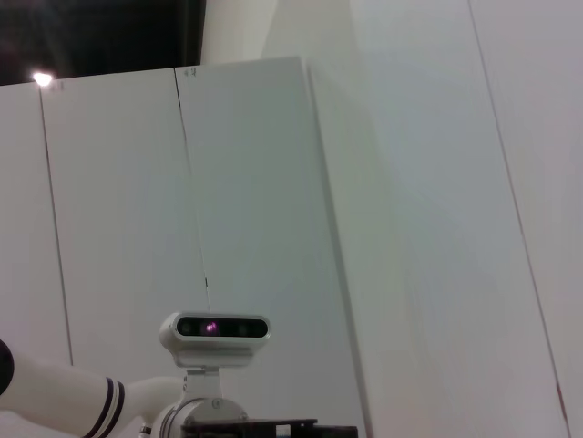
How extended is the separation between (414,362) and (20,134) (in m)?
1.120

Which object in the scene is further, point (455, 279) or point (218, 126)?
point (218, 126)

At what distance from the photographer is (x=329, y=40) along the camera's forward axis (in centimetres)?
133.0

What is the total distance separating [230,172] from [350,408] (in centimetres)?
68.5

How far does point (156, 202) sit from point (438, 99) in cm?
84.5

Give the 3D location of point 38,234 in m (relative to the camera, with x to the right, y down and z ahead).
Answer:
(-0.646, 0.033, 1.388)

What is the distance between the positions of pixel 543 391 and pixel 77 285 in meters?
1.096

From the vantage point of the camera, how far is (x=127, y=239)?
1421mm

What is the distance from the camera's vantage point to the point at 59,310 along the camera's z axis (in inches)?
53.53

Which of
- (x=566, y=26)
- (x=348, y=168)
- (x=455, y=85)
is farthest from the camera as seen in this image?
(x=348, y=168)

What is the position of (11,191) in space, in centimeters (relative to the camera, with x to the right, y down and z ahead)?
(-71.8, -7.5, 139.7)

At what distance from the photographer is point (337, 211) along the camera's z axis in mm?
1413

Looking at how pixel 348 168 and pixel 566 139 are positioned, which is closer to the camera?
pixel 566 139

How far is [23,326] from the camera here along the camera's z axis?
4.392 ft

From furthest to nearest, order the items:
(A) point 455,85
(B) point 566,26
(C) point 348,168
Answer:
(C) point 348,168 → (A) point 455,85 → (B) point 566,26

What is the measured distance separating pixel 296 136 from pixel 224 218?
12.11 inches

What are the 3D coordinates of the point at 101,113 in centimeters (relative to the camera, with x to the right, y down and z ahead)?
(-52.3, -28.6, 148.2)

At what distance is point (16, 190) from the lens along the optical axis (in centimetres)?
140.0

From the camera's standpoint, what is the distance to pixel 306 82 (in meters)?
1.581

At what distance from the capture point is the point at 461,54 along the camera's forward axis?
79.0 cm

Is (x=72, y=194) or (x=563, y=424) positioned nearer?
(x=563, y=424)

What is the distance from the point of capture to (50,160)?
1435 millimetres

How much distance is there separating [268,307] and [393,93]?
67.2cm
